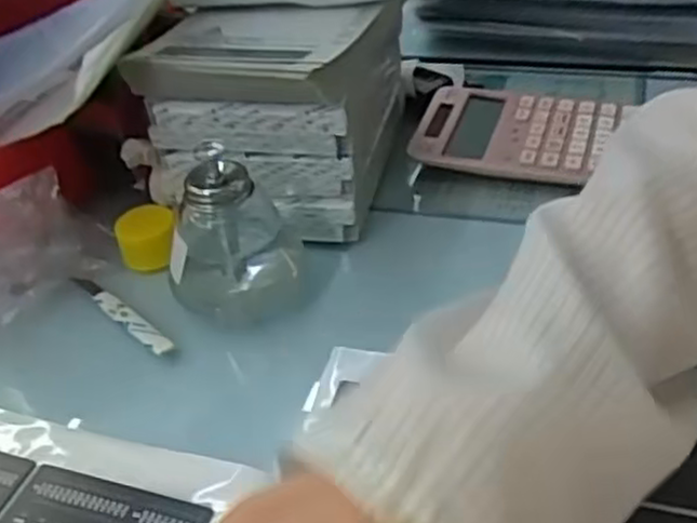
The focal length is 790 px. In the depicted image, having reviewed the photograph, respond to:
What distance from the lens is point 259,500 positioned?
246 millimetres

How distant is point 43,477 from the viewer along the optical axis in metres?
0.373

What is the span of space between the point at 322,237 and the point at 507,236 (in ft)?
0.405

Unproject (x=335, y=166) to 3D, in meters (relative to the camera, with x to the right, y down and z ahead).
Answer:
(-0.008, -0.058, 0.484)

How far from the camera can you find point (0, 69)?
0.661m

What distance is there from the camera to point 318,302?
21.07 inches

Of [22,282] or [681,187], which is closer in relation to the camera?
[681,187]

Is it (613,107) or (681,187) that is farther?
(613,107)

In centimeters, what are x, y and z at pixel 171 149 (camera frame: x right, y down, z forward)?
(-11.3, -7.1, 50.4)

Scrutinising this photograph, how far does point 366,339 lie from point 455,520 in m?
0.327

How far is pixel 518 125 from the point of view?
0.582 m

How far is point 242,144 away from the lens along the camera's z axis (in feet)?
1.597

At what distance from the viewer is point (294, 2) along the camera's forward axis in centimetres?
52.0

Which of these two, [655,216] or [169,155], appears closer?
[655,216]

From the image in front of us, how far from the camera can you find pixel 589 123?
1.879 feet

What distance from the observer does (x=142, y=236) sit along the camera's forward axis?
507 millimetres

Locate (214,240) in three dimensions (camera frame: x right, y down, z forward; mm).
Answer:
(-80, -13, 472)

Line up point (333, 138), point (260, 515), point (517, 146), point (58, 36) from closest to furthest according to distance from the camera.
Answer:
point (260, 515)
point (333, 138)
point (517, 146)
point (58, 36)

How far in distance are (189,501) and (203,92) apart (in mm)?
244

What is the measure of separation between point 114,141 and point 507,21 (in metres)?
0.352

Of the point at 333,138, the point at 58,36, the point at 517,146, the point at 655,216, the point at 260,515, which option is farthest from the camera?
the point at 58,36

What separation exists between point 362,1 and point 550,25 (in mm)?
228

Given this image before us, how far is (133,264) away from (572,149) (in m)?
0.308
